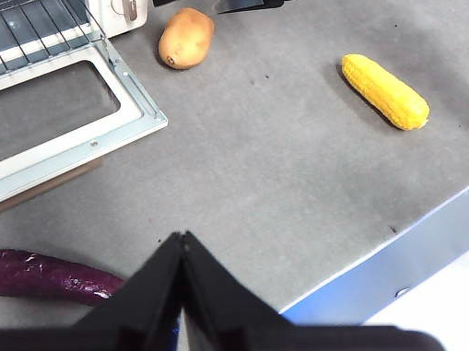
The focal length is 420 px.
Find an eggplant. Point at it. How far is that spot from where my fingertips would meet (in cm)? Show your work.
Where the fingertips would meet: at (184, 261), depth ≈ 12.3 cm
Eggplant: at (46, 275), depth ≈ 38.8 cm
Forward = object depth − fingertip depth = 38.8 − 12.3 = 26.5 cm
Right of the fingertips ≈ -12.5 cm
Down from the fingertips ≈ 7.7 cm
Distance = √(forward² + right² + down²) = √(26.5² + (-12.5)² + 7.7²) = 30.3 cm
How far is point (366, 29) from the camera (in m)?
0.64
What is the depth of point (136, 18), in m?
0.52
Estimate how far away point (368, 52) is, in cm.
61.6
